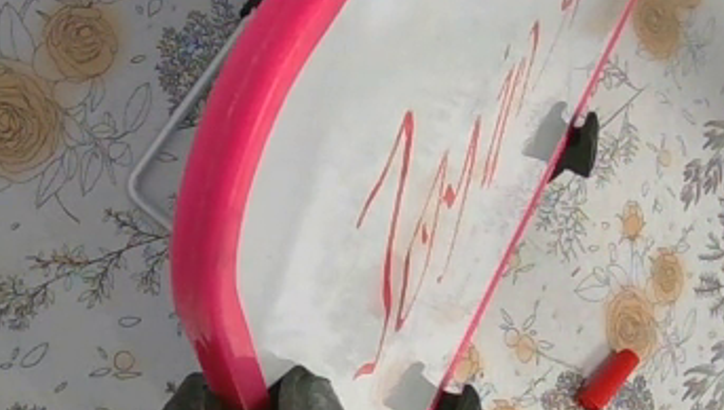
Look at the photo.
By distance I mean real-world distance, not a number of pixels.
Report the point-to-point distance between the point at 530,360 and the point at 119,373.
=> 20.6 cm
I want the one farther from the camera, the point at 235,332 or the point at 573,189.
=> the point at 573,189
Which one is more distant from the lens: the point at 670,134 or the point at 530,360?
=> the point at 670,134
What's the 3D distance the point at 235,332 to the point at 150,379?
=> 21.8 cm
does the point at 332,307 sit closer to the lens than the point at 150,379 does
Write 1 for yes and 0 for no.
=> 1
